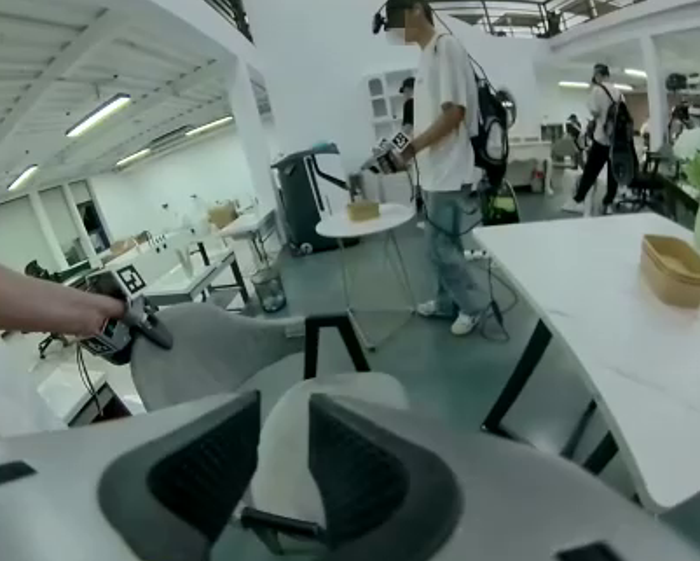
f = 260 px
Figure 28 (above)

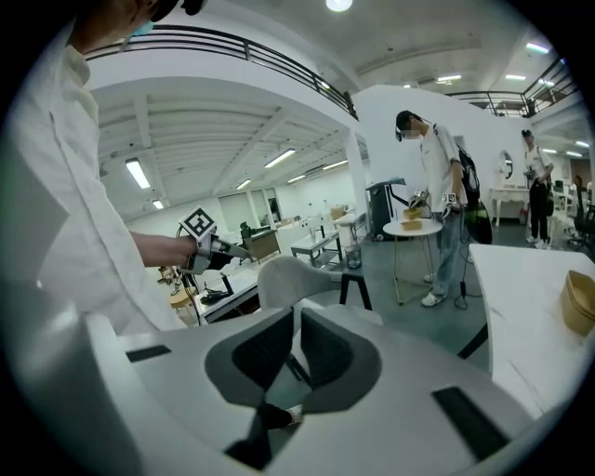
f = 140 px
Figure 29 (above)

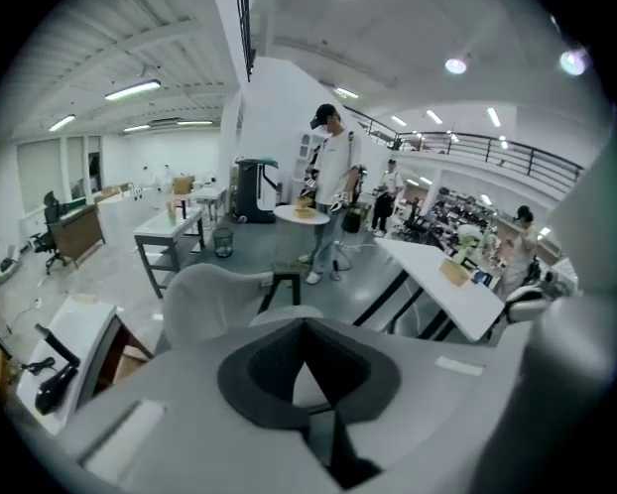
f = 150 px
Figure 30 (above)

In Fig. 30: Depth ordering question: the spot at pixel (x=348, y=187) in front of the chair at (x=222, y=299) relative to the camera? no
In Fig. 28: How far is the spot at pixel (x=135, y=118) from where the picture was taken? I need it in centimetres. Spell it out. two hundred seventy-two centimetres
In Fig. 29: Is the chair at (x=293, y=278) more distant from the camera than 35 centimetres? yes
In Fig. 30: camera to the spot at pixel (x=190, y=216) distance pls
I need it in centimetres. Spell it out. one hundred twenty-two centimetres
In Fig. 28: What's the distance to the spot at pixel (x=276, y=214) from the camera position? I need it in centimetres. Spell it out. three hundred four centimetres
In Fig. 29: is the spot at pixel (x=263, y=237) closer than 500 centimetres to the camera yes
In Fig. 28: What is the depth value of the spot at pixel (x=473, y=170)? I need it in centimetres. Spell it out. one hundred seven centimetres
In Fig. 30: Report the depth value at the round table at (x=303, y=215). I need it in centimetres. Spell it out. one hundred twenty-one centimetres
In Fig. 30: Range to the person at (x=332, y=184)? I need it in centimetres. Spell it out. one hundred twenty-nine centimetres
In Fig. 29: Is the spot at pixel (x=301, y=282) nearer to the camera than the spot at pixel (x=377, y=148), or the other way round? the spot at pixel (x=301, y=282)
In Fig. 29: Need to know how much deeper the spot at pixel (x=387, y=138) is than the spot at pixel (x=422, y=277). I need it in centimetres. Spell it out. one hundred thirty-seven centimetres
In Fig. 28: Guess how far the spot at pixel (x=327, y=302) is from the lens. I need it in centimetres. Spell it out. one hundred ninety centimetres
